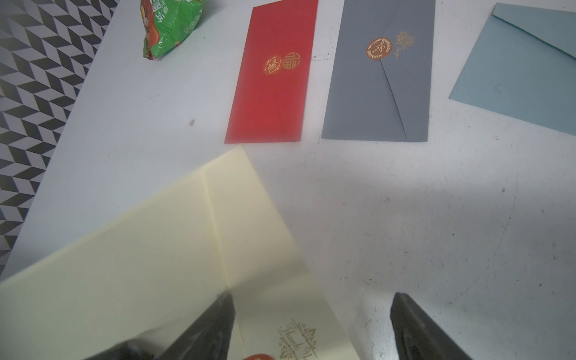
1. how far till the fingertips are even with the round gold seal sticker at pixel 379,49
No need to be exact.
Something like 9 inches.
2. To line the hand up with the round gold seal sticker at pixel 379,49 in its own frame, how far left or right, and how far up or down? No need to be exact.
It's 4 inches right and 5 inches up in the gripper's frame.
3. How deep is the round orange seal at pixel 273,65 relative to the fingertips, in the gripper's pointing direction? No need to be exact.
Roughly 10 inches.
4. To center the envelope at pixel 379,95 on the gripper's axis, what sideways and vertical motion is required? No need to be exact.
The alignment correction needed for the envelope at pixel 379,95 in the gripper frame is 3 inches right and 3 inches up.
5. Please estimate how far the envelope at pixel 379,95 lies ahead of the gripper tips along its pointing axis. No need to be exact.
7 inches ahead.
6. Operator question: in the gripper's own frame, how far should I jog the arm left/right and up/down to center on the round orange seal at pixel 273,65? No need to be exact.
The sideways and vertical offset from the gripper's axis to the round orange seal at pixel 273,65 is 2 inches left and 4 inches up.
